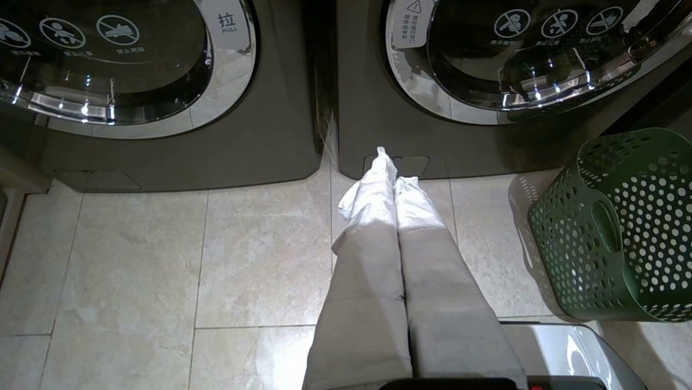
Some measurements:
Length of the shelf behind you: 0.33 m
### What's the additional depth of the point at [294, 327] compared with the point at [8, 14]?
roughly 16.9 inches

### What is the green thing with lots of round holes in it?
A plastic laundry basket

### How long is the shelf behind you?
0.33 m

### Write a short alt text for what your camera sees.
Two fabric-covered gripper fingers reach over a tiled floor toward a pair of dark front-loading machines, with a basket on the right.

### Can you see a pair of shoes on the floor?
No, I don't see any shoes on the floor.

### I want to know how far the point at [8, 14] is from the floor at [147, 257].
roughly 25.4 inches

